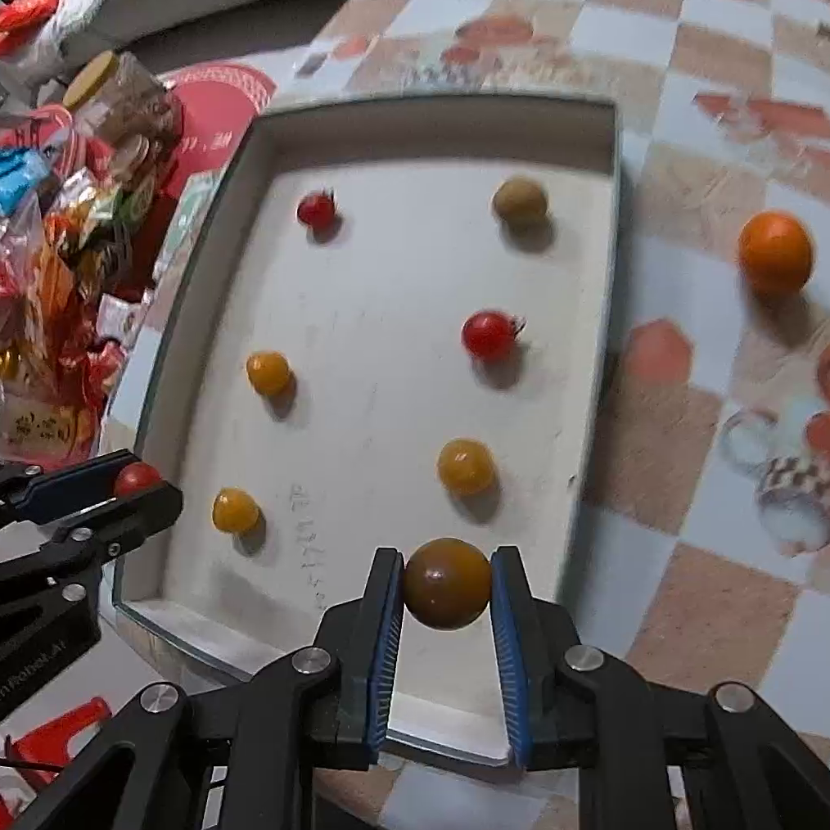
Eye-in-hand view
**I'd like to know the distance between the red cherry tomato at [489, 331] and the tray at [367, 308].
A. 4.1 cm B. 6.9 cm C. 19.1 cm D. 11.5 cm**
B.

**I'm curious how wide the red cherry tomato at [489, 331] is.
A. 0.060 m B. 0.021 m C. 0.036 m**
B.

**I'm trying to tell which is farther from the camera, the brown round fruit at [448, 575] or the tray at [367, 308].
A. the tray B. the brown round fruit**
A.

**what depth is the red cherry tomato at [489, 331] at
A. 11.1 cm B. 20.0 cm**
B.

